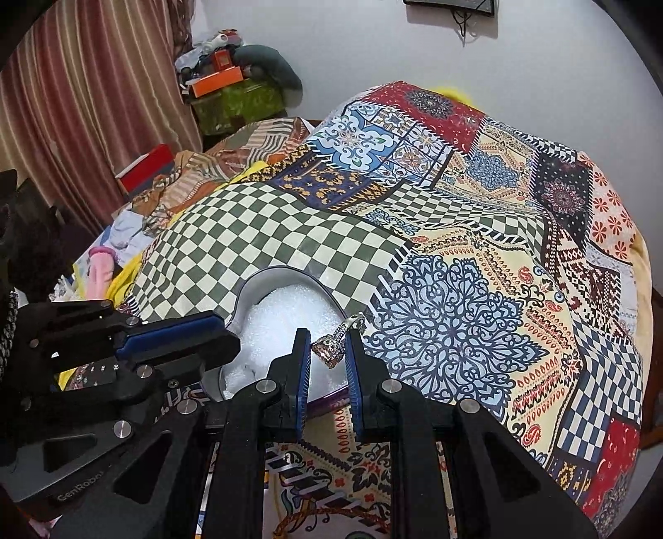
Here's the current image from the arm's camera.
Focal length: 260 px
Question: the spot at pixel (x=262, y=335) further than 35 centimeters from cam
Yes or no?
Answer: No.

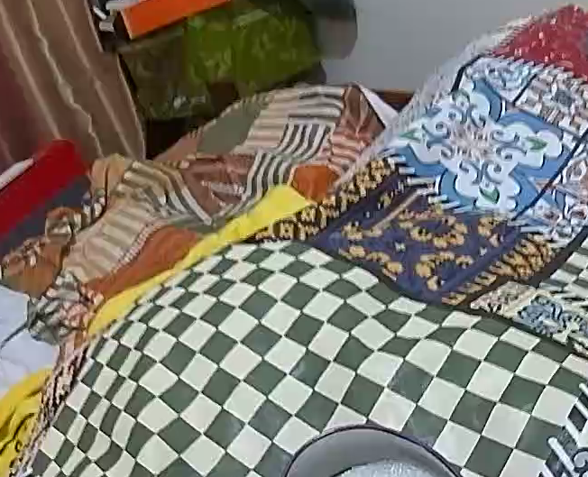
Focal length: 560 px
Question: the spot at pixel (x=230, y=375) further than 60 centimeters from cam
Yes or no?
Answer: No.

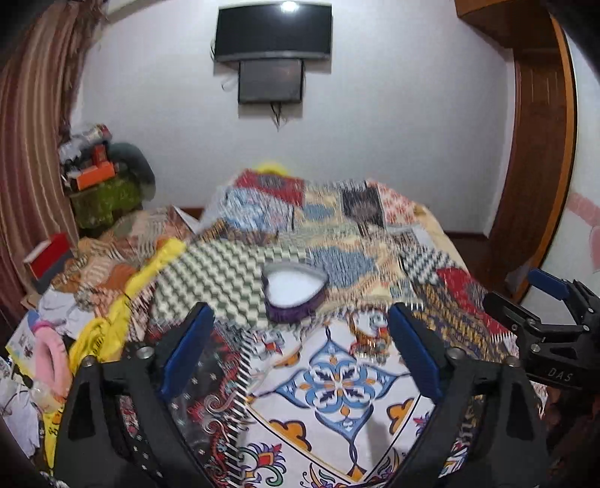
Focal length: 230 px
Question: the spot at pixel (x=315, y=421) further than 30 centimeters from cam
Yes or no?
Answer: No.

